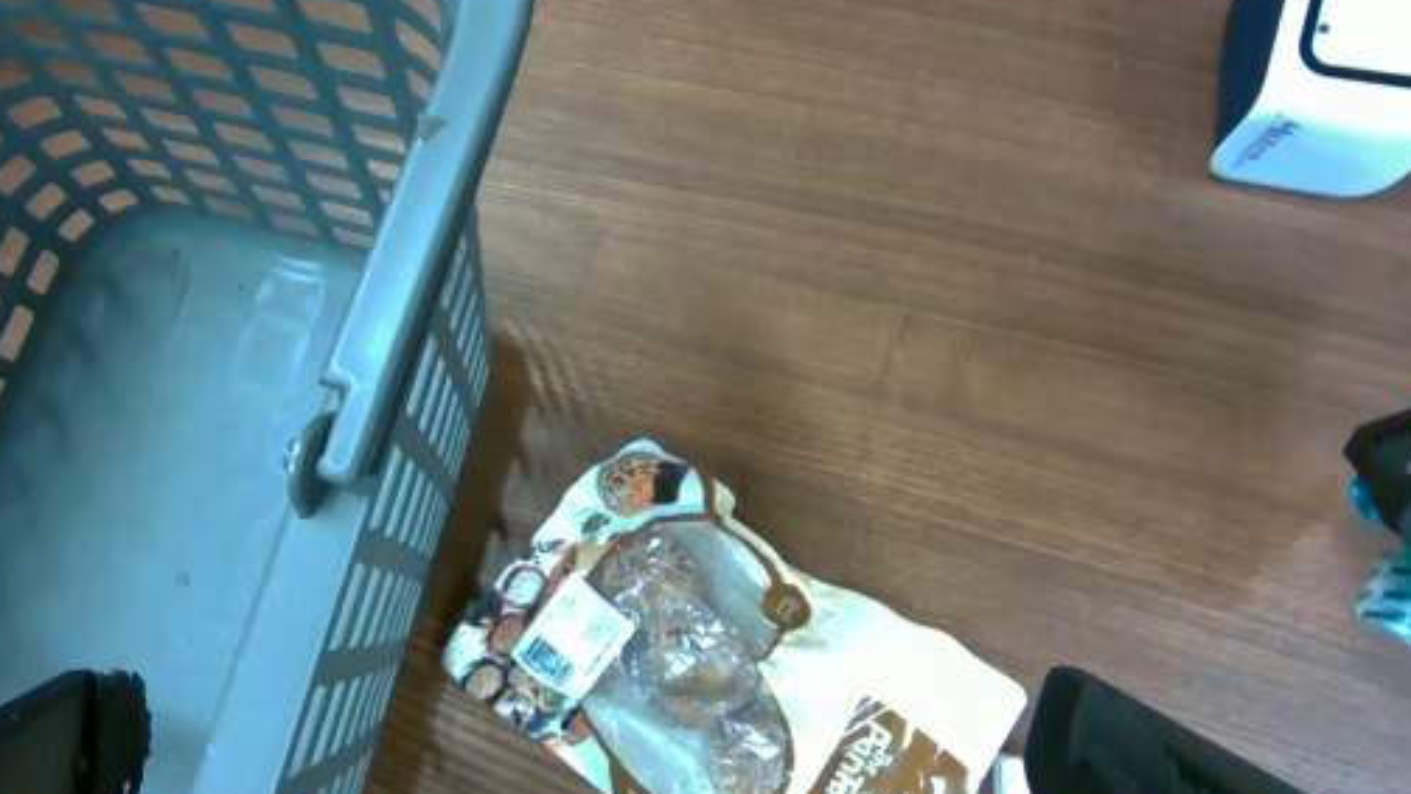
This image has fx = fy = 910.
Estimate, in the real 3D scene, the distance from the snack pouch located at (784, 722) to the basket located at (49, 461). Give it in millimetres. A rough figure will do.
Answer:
381 millimetres
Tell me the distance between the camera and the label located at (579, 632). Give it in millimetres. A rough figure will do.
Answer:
418 millimetres
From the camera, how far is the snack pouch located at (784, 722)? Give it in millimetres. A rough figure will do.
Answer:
401 millimetres
